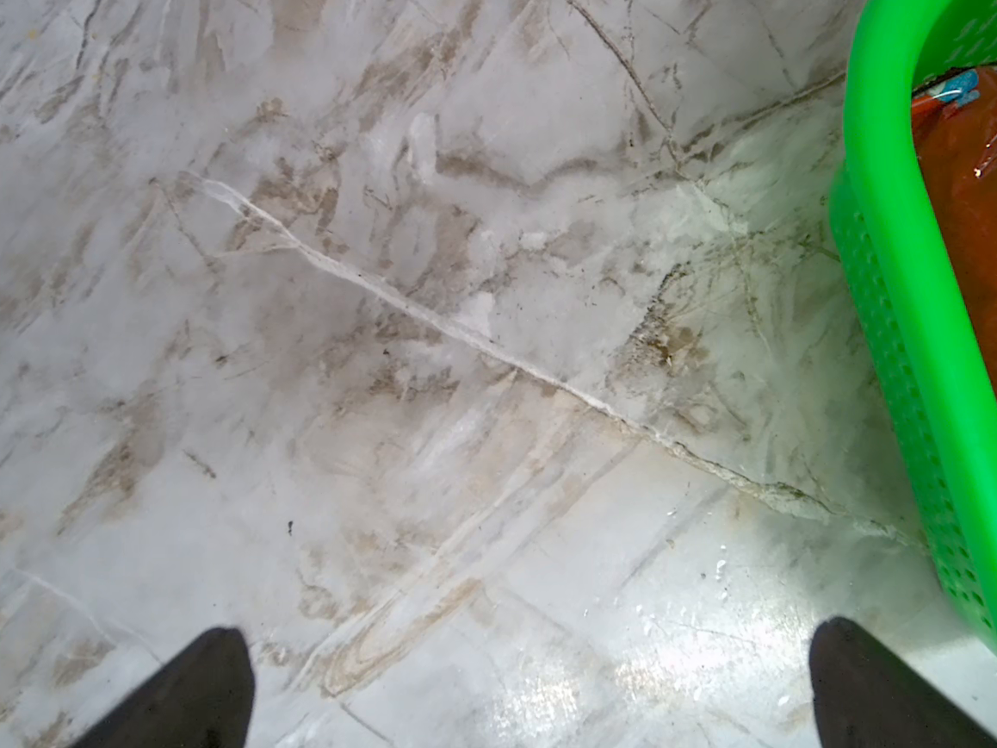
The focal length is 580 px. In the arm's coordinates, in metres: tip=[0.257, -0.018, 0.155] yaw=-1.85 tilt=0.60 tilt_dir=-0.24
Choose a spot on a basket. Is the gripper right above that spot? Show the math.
Basket: at (937, 16)
Spot straight below the gripper: (536, 502)
Error right in the image ≈ 0.111 m
Error up in the image ≈ 0.136 m
Image right, in the arm's axes = (cos(yaw), sin(yaw)) = (cos(-1.85), sin(-1.85)) = (-0.276, -0.961)
Image up, in the arm's axes = (-sin(yaw), cos(yaw)) = (0.961, -0.276)
Move = error right × image right + error up × image up = 0.111 × (-0.276, -0.961) + 0.136 × (0.961, -0.276) = (0.100, -0.144) m
New position = tip + move = (0.257, -0.018) + (0.100, -0.144) = (0.357, -0.162) m
Length of the move = √(0.100² + (-0.144)²) = 0.175 m
Lined up (within 0.02 m)? 0.175 ≥ 0.02, so no
